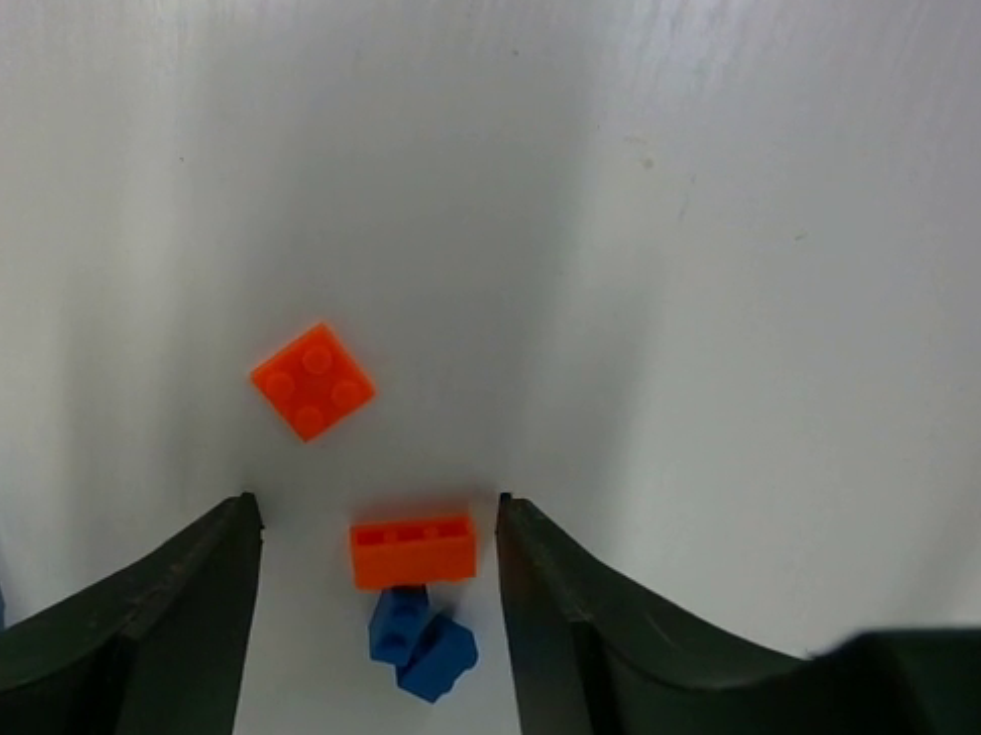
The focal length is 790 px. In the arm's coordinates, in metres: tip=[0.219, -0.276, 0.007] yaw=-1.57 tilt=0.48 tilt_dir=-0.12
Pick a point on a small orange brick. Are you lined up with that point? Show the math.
Small orange brick: pixel (311, 380)
Going straight down, the gripper lands at: (375, 504)
Offset right in the picture ≈ -0.010 m
Offset up in the picture ≈ 0.027 m
Picture right, in the arm's axes = (cos(yaw), sin(yaw)) = (cos(-1.57), sin(-1.57)) = (0.001, -1.000)
Picture up, in the arm's axes = (-sin(yaw), cos(yaw)) = (1.000, 0.001)
Move = offset right × picture right + offset up × picture up = -0.010 × (0.001, -1.000) + 0.027 × (1.000, 0.001) = (0.027, 0.010) m
New position = tip + move = (0.219, -0.276) + (0.027, 0.010) = (0.246, -0.266) m
Distance to move = √(0.027² + 0.010²) = 0.029 m
Lined up (within 0.02 m)? 0.029 ≥ 0.02, so no
